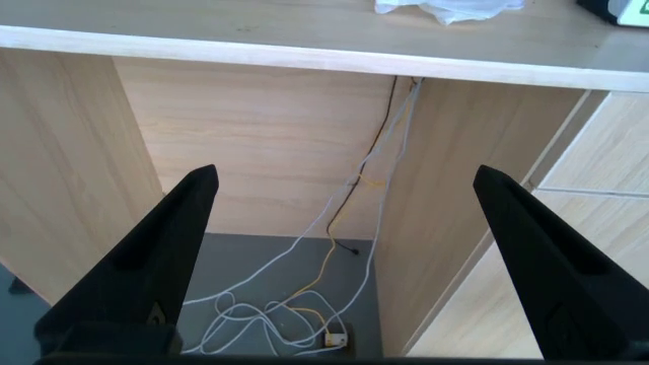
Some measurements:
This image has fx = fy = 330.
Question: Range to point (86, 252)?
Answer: 825 mm

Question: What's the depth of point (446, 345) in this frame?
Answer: 802 mm

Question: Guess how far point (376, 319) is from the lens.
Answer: 1157 mm

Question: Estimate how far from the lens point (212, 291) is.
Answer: 1193 mm

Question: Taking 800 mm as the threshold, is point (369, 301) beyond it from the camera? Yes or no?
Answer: yes

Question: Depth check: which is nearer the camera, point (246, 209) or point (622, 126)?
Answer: point (622, 126)

